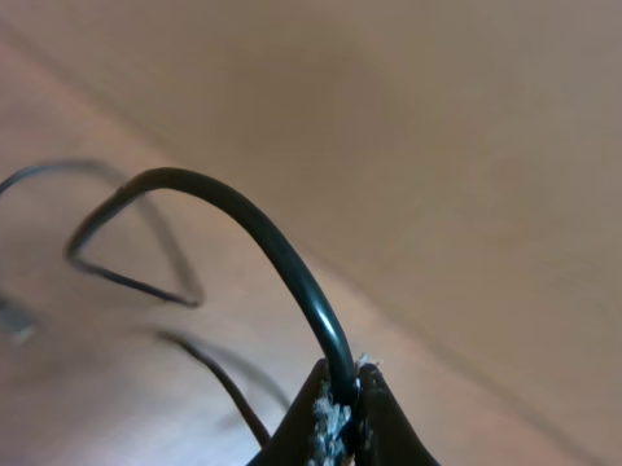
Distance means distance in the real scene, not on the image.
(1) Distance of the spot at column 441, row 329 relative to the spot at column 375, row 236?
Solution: about 5.7 inches
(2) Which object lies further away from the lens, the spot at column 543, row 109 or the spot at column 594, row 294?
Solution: the spot at column 594, row 294
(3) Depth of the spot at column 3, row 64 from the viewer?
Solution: about 15.6 inches
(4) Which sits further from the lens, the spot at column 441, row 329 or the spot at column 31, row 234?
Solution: the spot at column 441, row 329
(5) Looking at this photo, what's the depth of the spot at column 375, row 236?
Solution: about 15.2 inches
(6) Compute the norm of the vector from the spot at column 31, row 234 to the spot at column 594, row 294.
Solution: about 17.5 inches
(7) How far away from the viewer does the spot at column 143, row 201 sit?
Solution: about 15.7 inches
